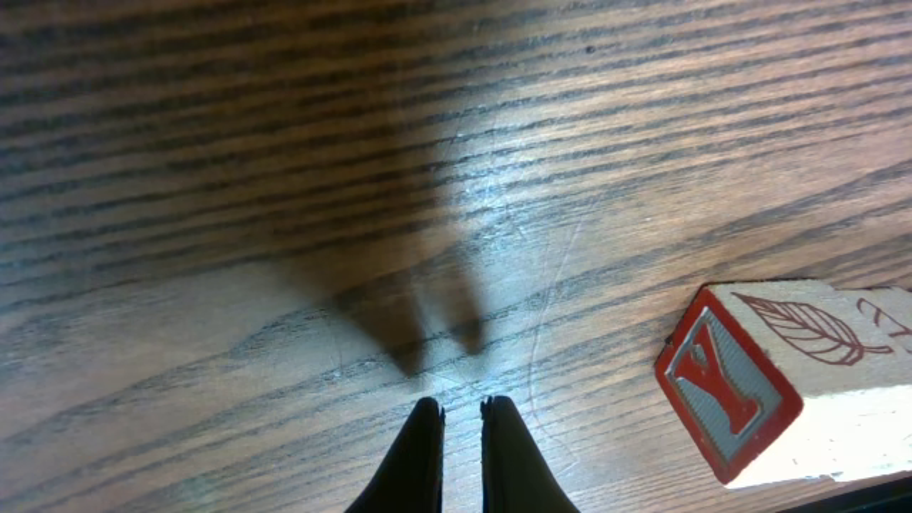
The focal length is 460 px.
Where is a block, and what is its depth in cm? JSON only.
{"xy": [784, 375], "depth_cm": 7.9}
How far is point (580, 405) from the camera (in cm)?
11.9
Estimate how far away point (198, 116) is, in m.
0.057
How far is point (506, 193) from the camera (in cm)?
7.3
